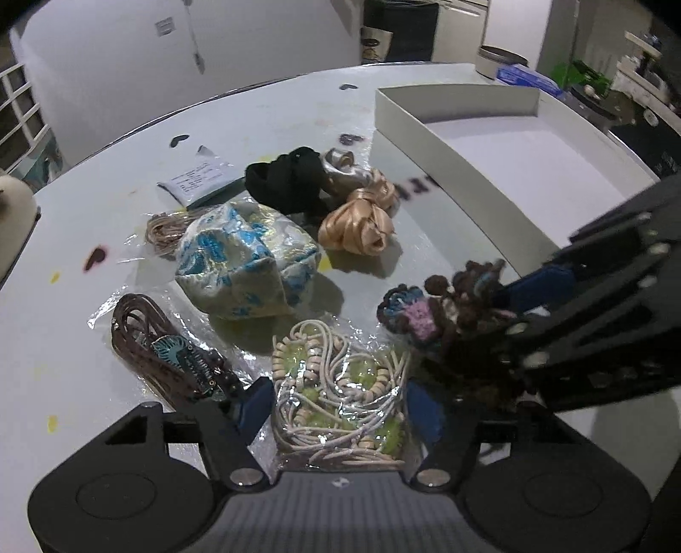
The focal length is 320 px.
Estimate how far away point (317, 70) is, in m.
0.933
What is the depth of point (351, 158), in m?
0.245
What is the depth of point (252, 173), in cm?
22.8
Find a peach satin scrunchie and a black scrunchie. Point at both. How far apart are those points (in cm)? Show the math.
Peach satin scrunchie: pixel (360, 225), depth ~ 20.4 cm
Black scrunchie: pixel (287, 185), depth ~ 21.5 cm
Difference in the image plane ~ 6.2 cm
Depth difference = 21.5 - 20.4 = 1.1 cm
Total distance = sqrt(difference in the image plane**2 + depth difference**2) = sqrt(6.2**2 + 1.1**2) = 6.3 cm
